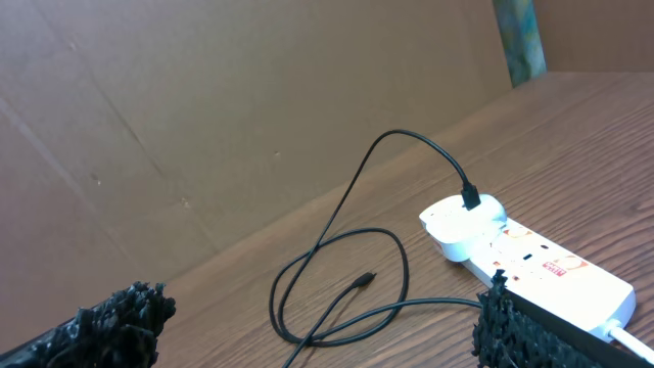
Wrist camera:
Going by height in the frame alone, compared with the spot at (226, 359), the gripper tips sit higher.
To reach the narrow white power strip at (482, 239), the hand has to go right.
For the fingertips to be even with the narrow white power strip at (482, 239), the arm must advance 181mm.
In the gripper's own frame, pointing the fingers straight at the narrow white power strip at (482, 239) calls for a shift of 143mm to the right and 100mm down.
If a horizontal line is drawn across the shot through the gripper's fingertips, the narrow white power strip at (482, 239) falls above it.
